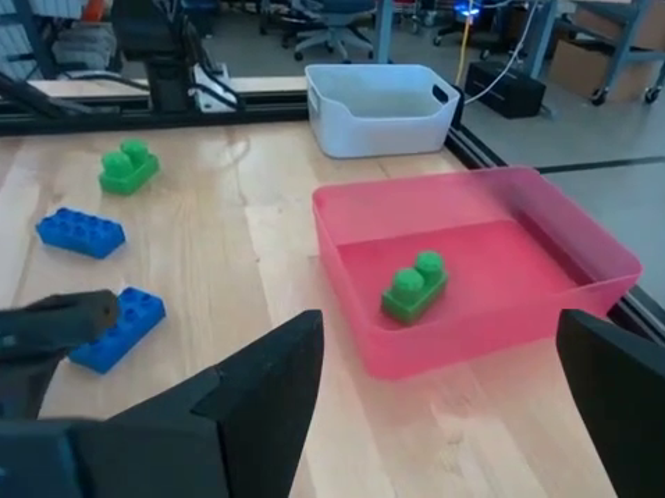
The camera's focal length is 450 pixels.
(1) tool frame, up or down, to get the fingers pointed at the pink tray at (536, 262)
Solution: Down.
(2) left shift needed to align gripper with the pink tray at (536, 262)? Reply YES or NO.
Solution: NO.
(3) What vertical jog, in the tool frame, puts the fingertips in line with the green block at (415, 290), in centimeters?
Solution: Down 10.1 cm.
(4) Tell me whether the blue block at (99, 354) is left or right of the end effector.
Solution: Left.
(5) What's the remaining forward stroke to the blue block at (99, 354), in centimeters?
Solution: Approximately 16.3 cm.
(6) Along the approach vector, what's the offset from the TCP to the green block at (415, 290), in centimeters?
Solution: Approximately 23.3 cm.
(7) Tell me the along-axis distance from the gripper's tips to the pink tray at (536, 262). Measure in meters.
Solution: Approximately 0.332 m.
